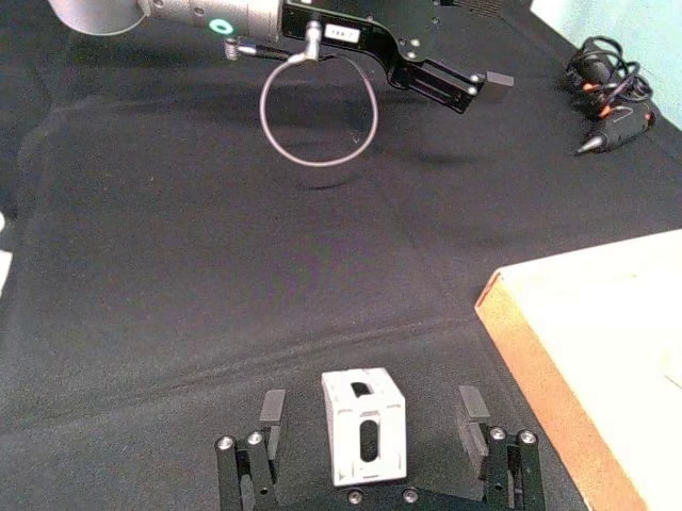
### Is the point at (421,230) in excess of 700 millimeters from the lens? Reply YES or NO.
NO

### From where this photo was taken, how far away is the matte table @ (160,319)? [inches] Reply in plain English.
The distance between the lens and the matte table @ (160,319) is 9 inches.

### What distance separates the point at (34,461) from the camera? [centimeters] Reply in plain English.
From the viewpoint of this photo, the point at (34,461) is 19 centimeters away.

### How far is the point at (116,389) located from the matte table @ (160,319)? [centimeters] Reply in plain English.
The distance from the point at (116,389) to the matte table @ (160,319) is 4 centimeters.

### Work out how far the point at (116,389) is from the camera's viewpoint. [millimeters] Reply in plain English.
From where the picture was taken, the point at (116,389) is about 212 millimeters away.

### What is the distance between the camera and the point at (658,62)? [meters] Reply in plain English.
Along the camera's viewing axis, the point at (658,62) is 0.72 meters out.

